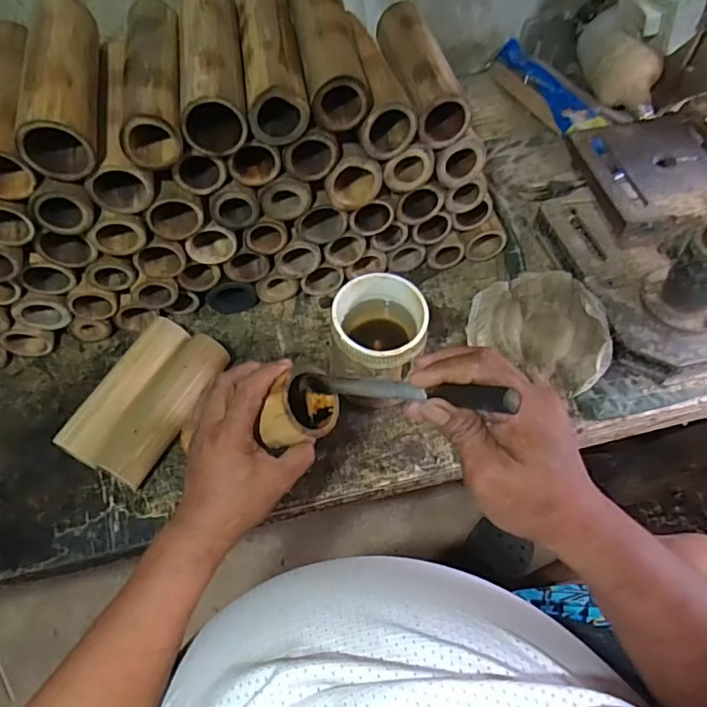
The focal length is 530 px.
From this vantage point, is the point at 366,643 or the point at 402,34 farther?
the point at 402,34

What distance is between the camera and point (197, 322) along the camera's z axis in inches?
26.47

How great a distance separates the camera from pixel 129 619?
35.2 centimetres

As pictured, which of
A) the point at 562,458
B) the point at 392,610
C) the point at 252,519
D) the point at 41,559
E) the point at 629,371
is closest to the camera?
the point at 562,458

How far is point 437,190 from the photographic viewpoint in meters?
0.604

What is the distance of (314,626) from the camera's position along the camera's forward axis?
33.3cm

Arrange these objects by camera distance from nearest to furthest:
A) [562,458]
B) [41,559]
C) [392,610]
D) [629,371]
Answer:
[562,458], [392,610], [41,559], [629,371]

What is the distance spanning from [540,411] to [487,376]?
0.035 m

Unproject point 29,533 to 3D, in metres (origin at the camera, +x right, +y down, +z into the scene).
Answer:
(-0.341, 0.190, 0.539)

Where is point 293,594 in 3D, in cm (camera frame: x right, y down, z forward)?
(-4.3, 17.4, 37.1)

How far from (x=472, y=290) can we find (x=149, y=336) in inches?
15.73

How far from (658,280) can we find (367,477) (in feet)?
1.308

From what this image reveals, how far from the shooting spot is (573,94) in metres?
0.851

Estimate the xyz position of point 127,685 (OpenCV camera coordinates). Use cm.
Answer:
(-14.7, 21.5, 32.6)

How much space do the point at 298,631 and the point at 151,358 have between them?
356 mm

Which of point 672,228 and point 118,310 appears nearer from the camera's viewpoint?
point 672,228

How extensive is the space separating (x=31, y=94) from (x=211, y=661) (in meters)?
0.447

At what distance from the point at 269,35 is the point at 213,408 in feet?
1.073

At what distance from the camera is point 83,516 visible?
0.546m

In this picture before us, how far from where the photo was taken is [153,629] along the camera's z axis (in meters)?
0.351

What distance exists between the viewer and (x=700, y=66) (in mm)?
776

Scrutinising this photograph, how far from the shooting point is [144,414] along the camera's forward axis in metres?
0.545

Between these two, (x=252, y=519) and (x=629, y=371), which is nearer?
(x=252, y=519)
